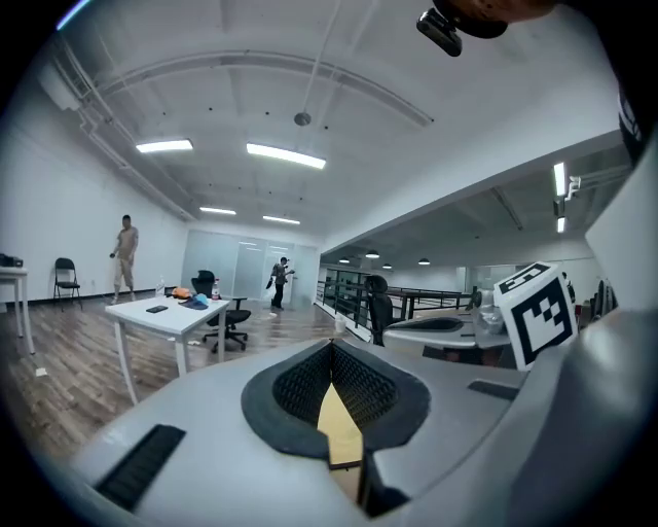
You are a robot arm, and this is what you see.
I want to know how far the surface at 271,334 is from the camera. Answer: 2.605m.
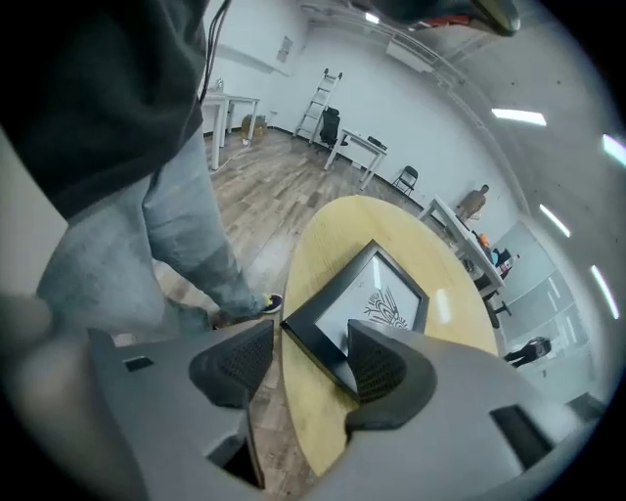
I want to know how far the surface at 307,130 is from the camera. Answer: 3.248m.
